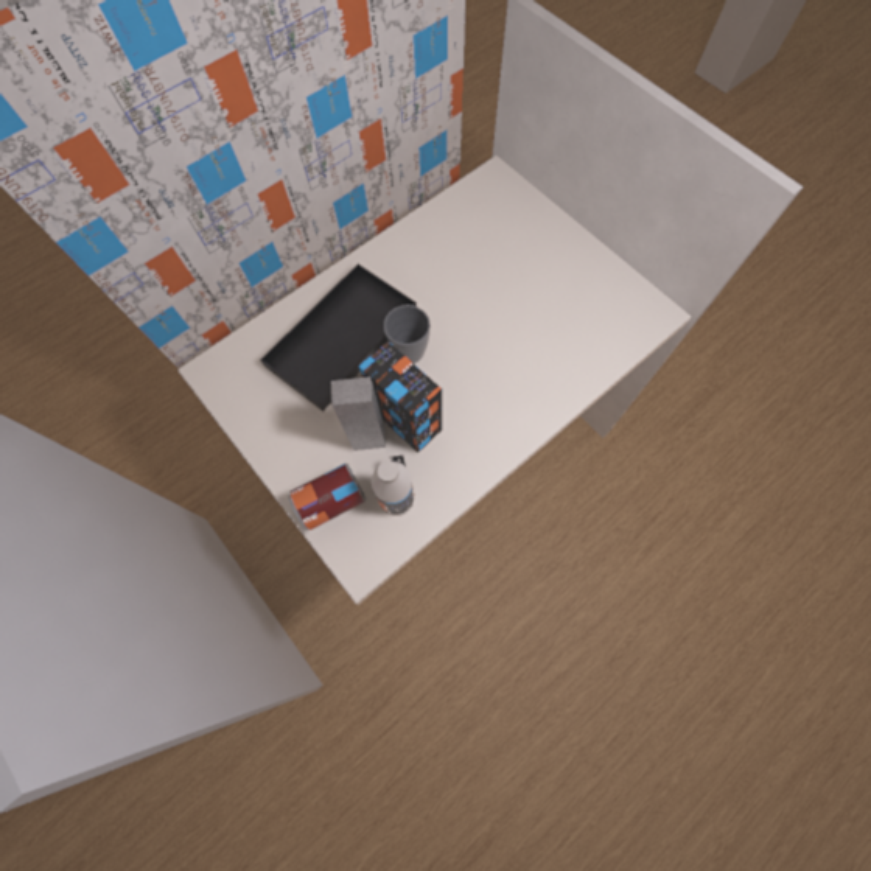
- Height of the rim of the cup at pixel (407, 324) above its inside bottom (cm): 9 cm
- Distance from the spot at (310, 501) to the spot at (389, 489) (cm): 15 cm
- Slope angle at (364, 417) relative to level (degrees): 90 degrees
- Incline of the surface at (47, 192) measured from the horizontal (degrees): 90 degrees
